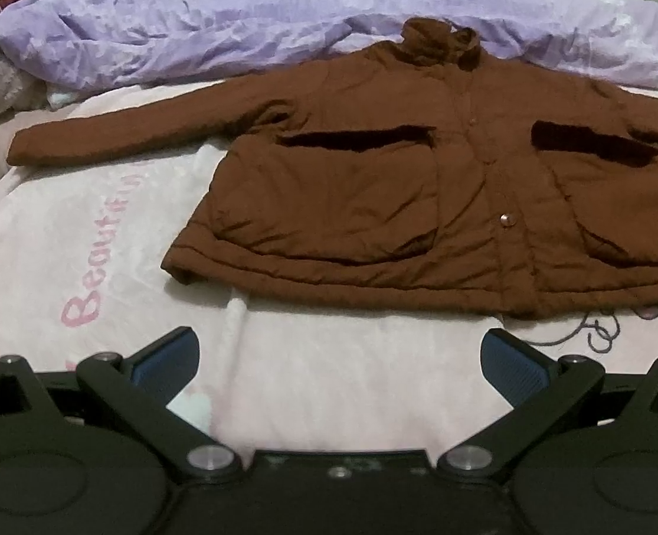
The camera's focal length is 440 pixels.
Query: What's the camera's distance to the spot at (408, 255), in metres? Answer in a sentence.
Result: From where the picture was taken, the spot at (408, 255) is about 0.367 metres away.
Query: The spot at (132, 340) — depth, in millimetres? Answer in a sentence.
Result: The z-distance from the camera to the spot at (132, 340) is 339 millimetres.
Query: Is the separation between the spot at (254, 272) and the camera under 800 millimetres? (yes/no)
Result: yes
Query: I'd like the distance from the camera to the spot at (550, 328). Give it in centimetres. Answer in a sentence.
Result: The spot at (550, 328) lies at roughly 32.2 centimetres from the camera.
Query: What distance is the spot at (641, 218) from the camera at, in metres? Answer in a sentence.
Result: The spot at (641, 218) sits 0.359 metres from the camera.
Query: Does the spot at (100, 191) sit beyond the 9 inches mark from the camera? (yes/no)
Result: yes
